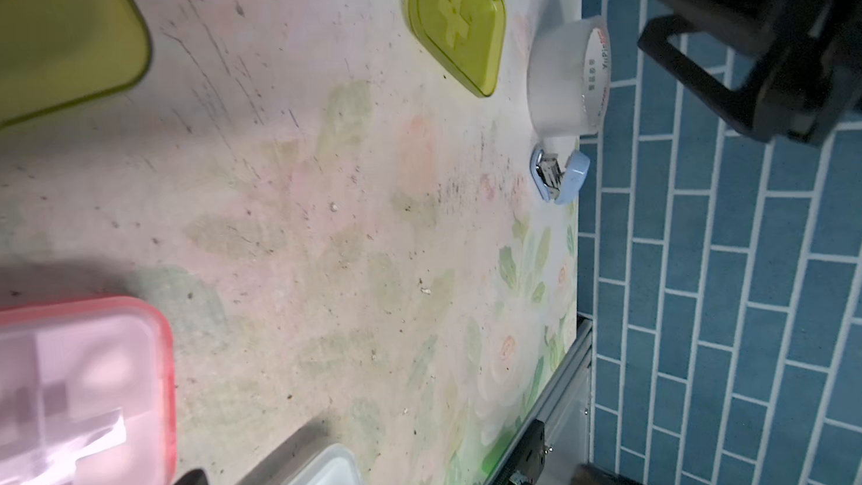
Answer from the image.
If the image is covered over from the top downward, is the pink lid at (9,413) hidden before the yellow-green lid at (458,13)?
no
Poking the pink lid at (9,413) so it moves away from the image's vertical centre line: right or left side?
right
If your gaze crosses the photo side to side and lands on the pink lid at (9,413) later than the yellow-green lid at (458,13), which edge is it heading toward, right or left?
left
